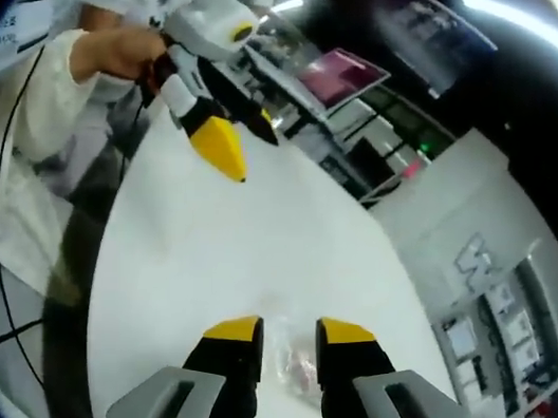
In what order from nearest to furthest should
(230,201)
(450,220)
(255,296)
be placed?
(255,296)
(230,201)
(450,220)

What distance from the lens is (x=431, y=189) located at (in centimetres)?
235.4

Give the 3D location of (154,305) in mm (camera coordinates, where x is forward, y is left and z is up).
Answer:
(120, 82, -62)

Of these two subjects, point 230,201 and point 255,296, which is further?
point 230,201

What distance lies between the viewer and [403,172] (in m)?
2.553

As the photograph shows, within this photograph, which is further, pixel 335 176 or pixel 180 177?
pixel 335 176

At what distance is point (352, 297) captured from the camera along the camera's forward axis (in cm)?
34.9

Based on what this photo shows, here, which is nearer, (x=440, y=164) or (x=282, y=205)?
(x=282, y=205)

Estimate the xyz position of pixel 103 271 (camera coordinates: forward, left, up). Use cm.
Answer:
(10.4, 11.1, -3.8)

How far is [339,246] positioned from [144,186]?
1.280ft

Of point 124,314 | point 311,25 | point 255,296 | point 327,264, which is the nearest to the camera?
point 124,314

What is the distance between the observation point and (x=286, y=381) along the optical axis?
151 millimetres

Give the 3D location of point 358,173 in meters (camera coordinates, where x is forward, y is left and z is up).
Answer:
(2.601, -0.975, 0.438)

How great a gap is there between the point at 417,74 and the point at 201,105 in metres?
0.640

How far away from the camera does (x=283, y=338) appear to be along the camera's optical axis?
18.6cm

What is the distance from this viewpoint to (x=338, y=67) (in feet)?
2.116

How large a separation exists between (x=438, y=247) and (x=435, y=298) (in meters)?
0.627

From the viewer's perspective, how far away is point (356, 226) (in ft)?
2.272

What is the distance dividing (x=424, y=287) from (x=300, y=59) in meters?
4.755

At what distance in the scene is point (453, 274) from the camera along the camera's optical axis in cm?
196.0

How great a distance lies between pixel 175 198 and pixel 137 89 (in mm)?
677

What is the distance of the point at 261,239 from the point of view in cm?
26.3

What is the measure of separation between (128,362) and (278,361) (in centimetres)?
12.7
